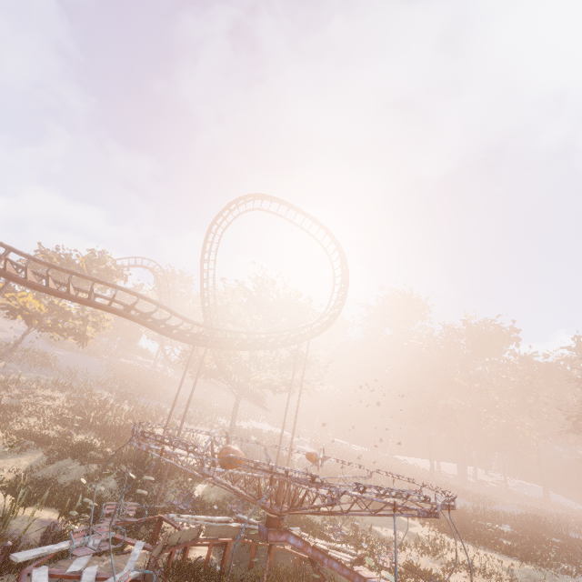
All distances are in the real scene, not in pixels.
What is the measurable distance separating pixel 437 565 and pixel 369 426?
182ft

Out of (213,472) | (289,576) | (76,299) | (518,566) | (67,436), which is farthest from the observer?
(67,436)

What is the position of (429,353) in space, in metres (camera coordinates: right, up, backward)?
(30.83, -13.85, -64.69)

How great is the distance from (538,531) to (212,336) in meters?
37.8

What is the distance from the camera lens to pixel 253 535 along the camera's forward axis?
11.4 metres

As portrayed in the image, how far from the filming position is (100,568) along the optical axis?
8984 millimetres

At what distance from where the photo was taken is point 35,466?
656 inches

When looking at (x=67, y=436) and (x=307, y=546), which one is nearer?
(x=307, y=546)

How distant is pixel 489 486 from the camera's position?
7431 cm

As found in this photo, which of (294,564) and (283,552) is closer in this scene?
(294,564)

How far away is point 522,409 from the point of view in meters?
55.3

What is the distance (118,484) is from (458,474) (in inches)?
3616

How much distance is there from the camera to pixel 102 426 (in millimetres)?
25094

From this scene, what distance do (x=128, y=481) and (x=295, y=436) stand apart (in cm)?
4054

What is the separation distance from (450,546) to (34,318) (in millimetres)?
36977

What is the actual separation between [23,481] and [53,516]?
17.2 feet

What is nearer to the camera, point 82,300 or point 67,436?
point 82,300

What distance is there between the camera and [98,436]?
73.3 ft

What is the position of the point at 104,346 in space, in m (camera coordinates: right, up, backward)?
(-46.24, -13.84, -72.00)

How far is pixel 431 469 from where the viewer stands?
54.6 m

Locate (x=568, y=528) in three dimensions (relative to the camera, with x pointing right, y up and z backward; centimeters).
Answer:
(3371, -2886, -3531)

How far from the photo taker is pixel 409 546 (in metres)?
16.3

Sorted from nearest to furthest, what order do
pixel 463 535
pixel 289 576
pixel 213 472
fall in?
pixel 213 472 → pixel 289 576 → pixel 463 535
